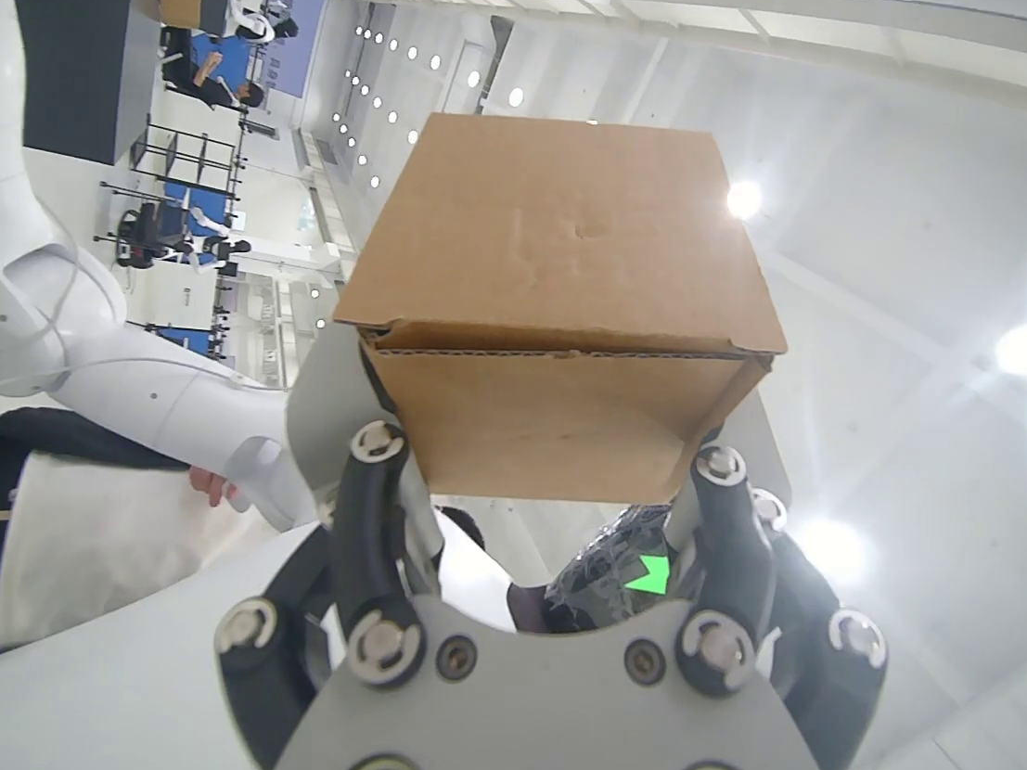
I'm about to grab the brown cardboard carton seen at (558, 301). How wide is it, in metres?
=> About 0.081 metres
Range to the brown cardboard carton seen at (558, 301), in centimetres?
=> About 8.1 centimetres
